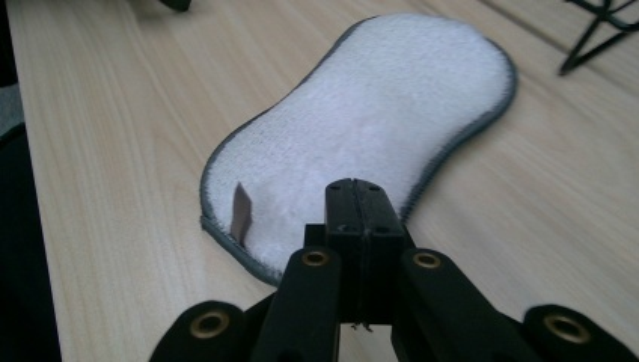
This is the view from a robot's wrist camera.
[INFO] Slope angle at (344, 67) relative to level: 4°
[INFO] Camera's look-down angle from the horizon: 61°
